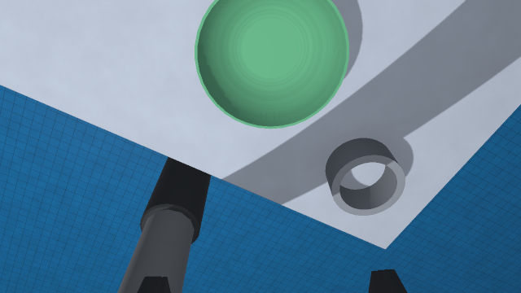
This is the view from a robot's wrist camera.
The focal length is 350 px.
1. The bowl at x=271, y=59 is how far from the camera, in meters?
0.432 metres
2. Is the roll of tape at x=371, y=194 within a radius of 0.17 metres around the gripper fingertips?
no
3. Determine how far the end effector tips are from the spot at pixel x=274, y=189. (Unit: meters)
0.402 metres
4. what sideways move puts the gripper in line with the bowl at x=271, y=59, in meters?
right: 0.012 metres
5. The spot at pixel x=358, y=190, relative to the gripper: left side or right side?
right
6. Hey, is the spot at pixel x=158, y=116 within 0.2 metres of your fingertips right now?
no
